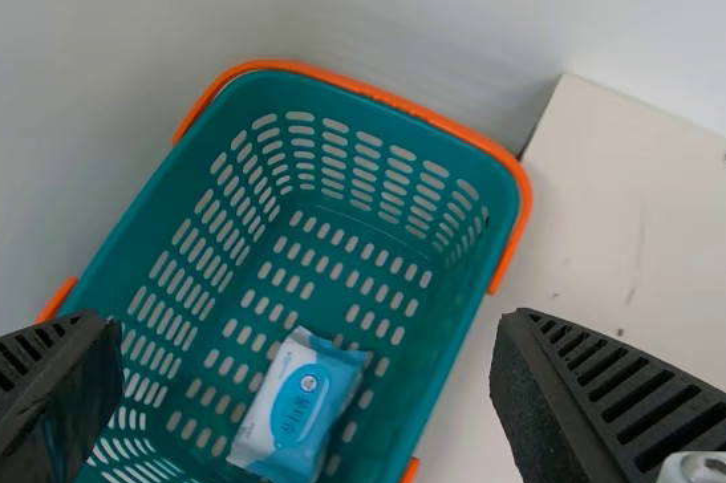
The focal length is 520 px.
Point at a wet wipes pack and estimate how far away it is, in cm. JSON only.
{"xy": [296, 413], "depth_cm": 47.7}
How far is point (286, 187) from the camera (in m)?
0.572
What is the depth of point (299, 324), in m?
0.559
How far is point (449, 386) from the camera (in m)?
0.402
